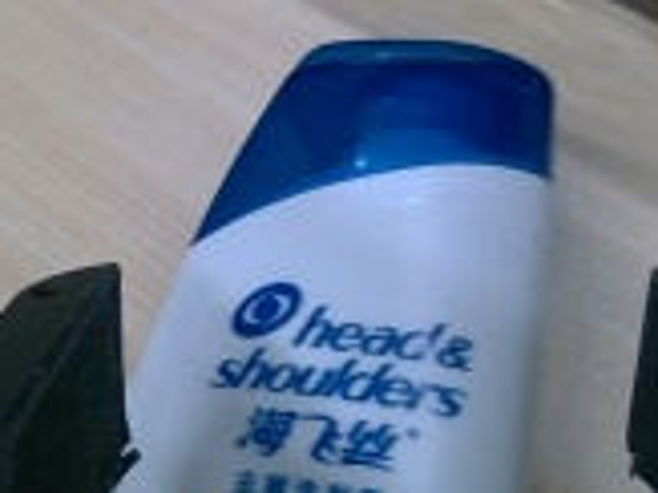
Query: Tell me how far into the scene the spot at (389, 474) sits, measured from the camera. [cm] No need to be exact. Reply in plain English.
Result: From the lens, the spot at (389, 474) is about 10cm away.
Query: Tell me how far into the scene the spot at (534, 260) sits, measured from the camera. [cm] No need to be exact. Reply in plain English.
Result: From the lens, the spot at (534, 260) is about 12cm away.
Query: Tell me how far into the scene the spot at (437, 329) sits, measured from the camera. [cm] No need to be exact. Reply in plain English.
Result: From the lens, the spot at (437, 329) is about 11cm away.
